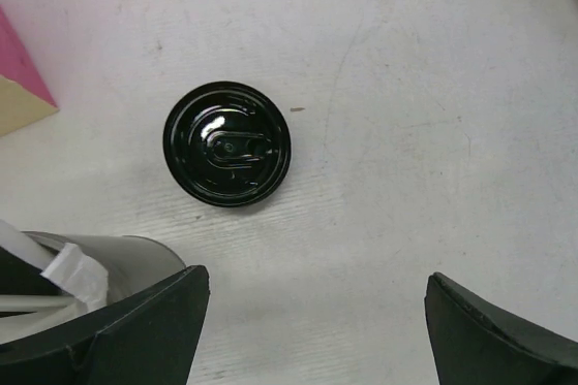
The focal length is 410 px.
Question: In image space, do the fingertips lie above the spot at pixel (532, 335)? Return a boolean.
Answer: true

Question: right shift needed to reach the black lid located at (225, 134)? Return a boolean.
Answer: false

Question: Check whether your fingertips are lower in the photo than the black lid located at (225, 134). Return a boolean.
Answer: true

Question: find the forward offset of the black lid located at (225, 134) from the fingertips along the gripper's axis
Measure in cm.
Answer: about 16.2 cm

